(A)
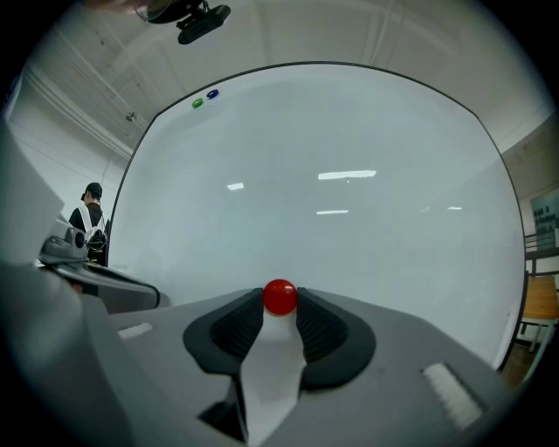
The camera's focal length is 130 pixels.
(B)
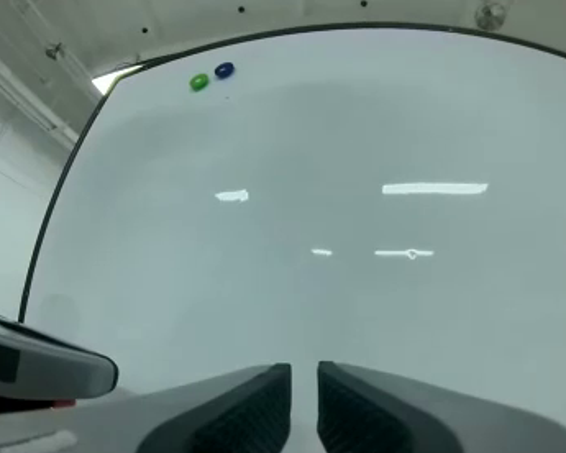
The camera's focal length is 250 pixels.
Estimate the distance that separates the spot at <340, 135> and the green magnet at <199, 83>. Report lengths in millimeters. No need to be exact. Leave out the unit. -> 217
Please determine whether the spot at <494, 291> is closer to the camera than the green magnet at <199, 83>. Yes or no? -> yes
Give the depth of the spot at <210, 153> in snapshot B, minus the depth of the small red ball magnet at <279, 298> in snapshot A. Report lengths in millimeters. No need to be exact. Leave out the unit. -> 152
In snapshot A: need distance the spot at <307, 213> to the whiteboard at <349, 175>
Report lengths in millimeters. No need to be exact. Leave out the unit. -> 67
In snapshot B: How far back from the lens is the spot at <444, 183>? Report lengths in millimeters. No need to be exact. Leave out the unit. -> 190
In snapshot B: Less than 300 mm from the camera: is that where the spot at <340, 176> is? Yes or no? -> yes
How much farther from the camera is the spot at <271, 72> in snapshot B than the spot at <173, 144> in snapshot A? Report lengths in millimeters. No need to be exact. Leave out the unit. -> 87
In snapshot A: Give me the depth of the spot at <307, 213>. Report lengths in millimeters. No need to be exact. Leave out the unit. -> 133
